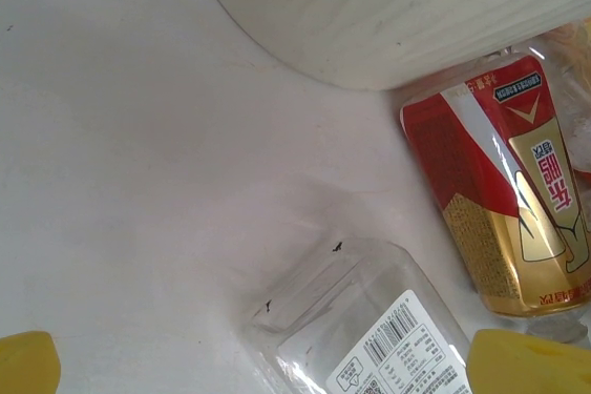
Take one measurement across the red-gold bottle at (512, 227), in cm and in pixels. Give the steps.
Actual size ≈ 13.6 cm
Endpoints: (467, 79), (540, 316)
Apparent size = √((540 − 467)² + (316 − 79)²) = 248 px
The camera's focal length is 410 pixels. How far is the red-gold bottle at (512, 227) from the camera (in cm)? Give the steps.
Distance = focal length × actual size ÷ apparent size = 410 × 13.6 ÷ 248 = 22.5 cm
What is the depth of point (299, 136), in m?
0.24
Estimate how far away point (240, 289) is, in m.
0.22
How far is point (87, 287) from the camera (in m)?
0.19
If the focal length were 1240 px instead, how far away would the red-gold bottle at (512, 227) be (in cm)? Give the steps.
Distance = focal length × actual size ÷ apparent size = 1240 × 13.6 ÷ 248 = 68.0 cm
